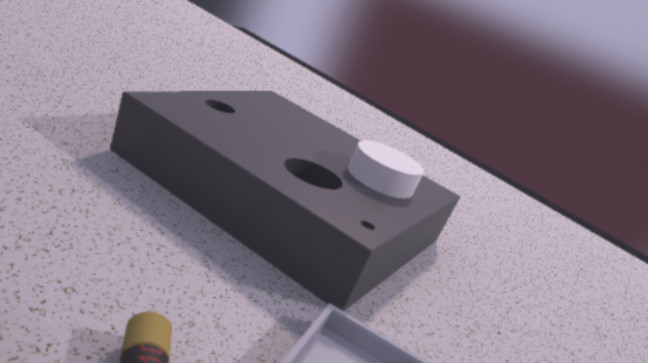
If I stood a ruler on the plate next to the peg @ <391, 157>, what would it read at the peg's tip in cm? 1.3 cm
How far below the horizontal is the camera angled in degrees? 20 deg
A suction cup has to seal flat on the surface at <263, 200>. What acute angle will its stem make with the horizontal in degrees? 0 deg
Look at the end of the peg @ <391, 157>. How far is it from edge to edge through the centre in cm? 3.4 cm
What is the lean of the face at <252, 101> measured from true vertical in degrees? 90 deg
